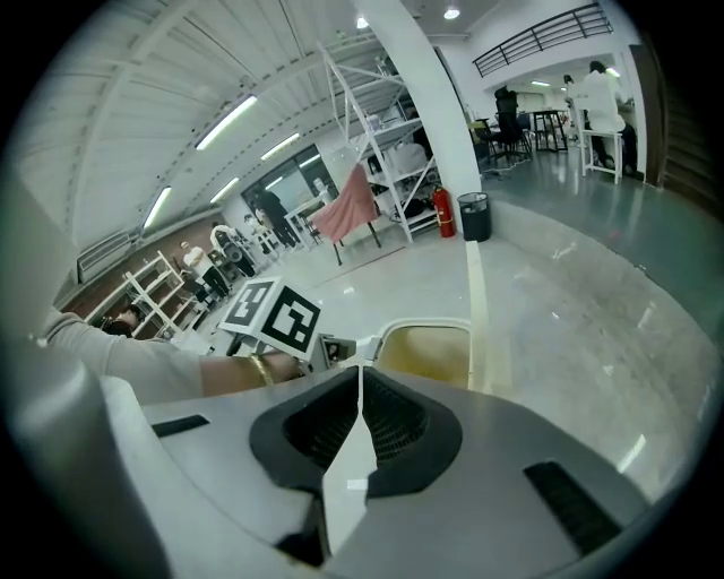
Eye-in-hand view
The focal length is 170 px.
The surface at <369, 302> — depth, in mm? About 750 mm.
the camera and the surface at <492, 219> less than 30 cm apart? No.
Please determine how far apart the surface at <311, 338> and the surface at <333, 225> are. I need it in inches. About 40.5 in.
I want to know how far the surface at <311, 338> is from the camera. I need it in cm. About 12.4 cm.
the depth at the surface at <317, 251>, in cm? About 167.6 cm.
